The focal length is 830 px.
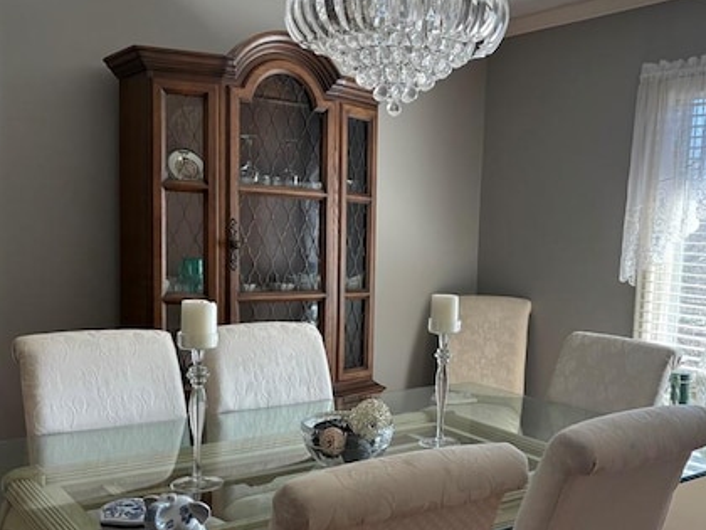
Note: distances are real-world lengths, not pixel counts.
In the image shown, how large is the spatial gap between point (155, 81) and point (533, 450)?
1846mm

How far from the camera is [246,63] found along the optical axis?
317cm

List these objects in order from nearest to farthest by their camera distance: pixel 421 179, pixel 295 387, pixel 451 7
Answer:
pixel 451 7, pixel 295 387, pixel 421 179

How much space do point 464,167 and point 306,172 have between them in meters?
1.13

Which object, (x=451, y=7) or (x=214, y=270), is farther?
(x=214, y=270)

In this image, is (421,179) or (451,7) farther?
(421,179)

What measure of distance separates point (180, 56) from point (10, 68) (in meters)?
0.60

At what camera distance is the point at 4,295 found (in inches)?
122

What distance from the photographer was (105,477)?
1963mm

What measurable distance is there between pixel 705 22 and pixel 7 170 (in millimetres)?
2712

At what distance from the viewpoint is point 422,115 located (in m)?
4.08

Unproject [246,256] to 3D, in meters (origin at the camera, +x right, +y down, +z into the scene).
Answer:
(-0.42, -0.03, 3.32)

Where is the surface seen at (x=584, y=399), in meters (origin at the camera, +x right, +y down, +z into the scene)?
(0.79, 0.46, 2.76)

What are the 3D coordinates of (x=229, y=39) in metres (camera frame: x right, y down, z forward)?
(-0.51, -0.93, 3.56)

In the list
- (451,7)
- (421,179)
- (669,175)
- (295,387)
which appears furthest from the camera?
(421,179)

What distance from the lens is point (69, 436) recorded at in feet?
7.59

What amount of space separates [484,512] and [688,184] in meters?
2.30

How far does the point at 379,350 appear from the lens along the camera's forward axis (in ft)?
13.2

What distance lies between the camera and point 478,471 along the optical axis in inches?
50.3

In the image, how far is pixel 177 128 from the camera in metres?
3.12

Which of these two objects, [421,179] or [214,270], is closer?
[214,270]

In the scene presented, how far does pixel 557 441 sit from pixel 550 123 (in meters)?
2.74

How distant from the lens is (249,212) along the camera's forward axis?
331cm
